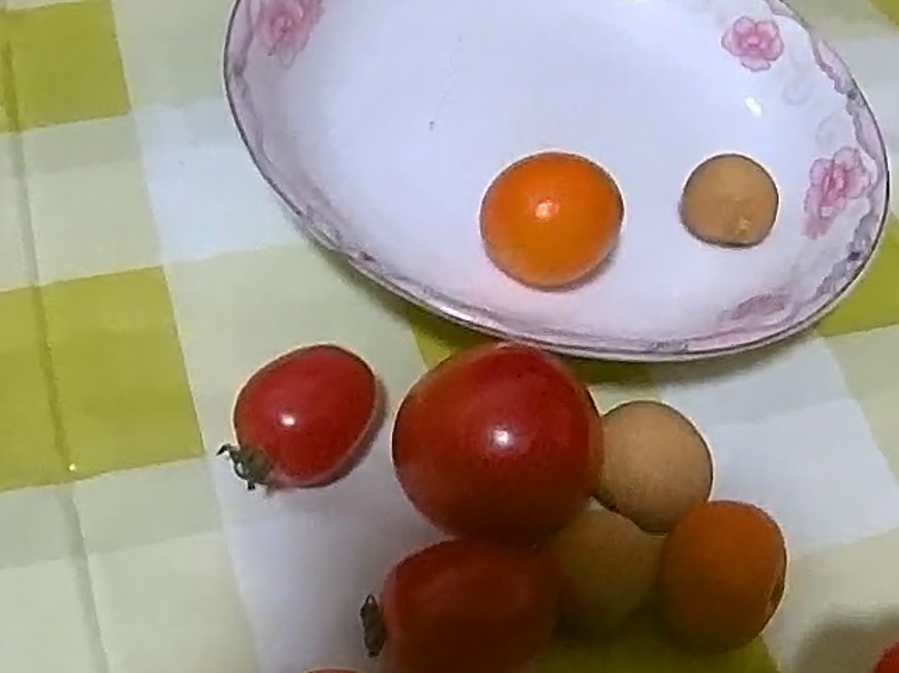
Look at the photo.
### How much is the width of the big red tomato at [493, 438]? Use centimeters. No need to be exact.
about 4 centimeters

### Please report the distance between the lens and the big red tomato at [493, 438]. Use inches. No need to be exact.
about 8 inches

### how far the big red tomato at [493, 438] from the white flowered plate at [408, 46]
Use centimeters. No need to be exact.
about 15 centimeters

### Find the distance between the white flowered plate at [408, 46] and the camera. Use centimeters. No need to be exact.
about 28 centimeters

